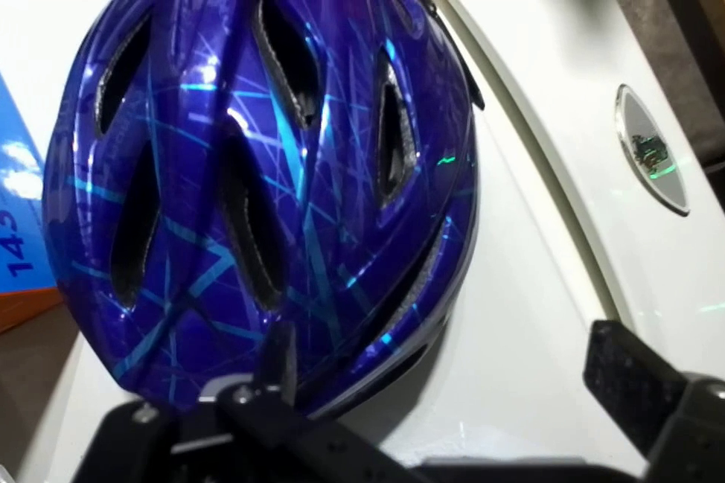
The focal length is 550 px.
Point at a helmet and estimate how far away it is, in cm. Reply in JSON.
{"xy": [260, 181], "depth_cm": 19.2}
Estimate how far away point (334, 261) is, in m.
0.194
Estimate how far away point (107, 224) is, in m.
0.204
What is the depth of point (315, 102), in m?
0.202
